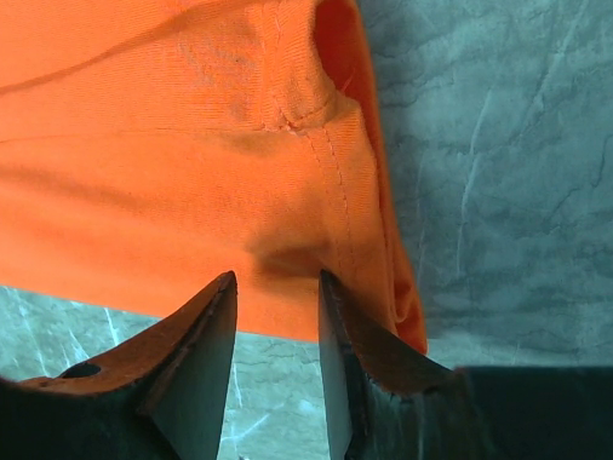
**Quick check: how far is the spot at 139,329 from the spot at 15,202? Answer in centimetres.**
around 8.0 cm

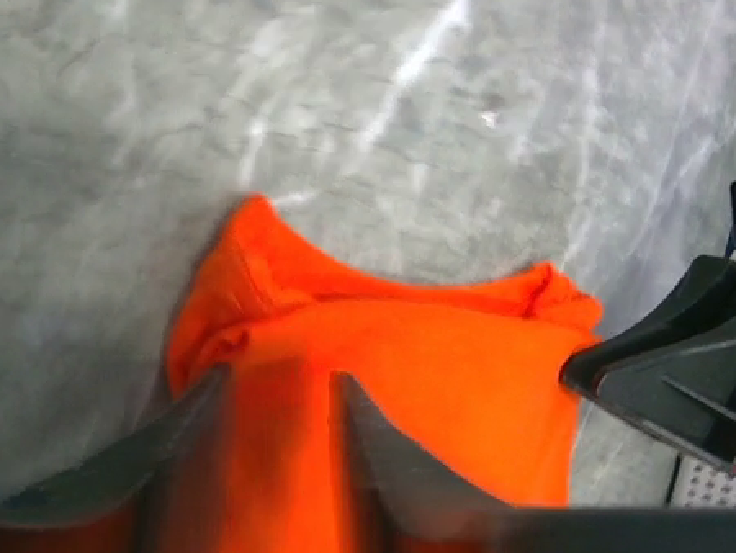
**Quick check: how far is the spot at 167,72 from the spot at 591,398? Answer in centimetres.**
around 24.0 cm

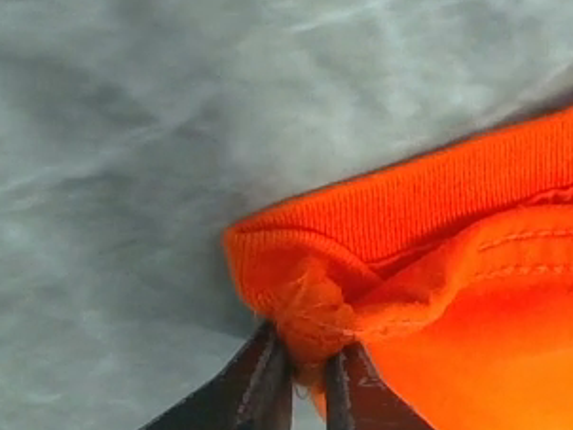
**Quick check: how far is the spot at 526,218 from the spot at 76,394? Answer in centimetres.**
around 9.5 cm

